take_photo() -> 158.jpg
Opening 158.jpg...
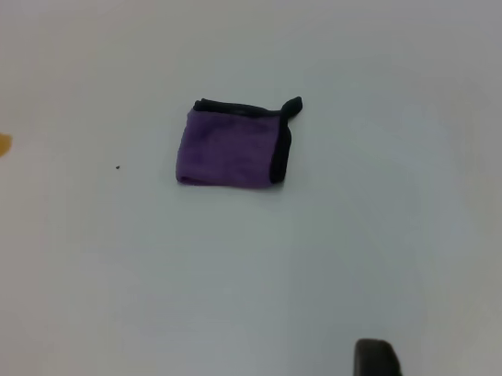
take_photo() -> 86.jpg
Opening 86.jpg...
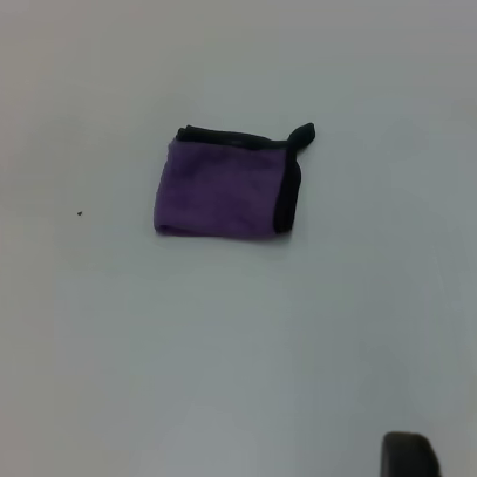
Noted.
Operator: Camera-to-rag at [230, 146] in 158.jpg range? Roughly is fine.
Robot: approx. 58 cm
